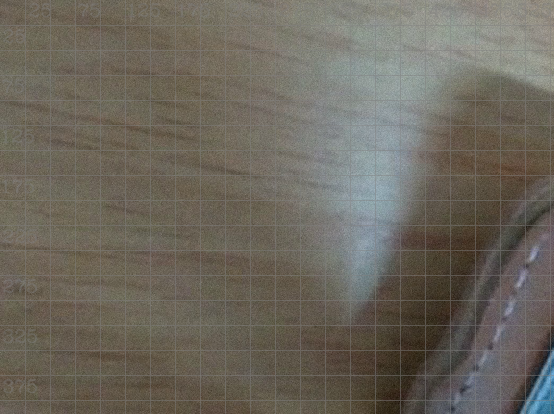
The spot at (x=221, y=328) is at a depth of 7.6 cm.
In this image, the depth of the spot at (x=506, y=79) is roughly 7.0 cm.
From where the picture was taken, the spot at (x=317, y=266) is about 7.5 cm away.
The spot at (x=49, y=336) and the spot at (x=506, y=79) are 4.4 cm apart.
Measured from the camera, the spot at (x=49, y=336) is 7.2 cm away.
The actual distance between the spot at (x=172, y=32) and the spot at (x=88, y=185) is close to 1.4 cm.
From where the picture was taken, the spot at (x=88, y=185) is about 6.6 cm away.
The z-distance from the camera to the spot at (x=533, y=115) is 7.2 cm.
